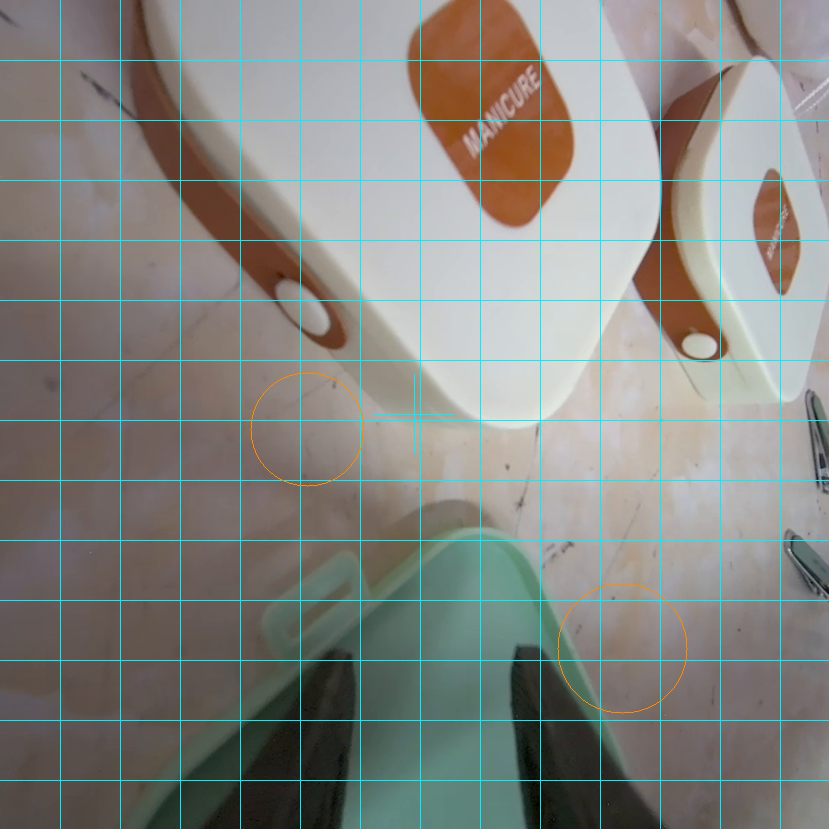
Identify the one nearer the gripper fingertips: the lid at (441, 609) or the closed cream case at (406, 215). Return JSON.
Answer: {"estimate": "lid"}
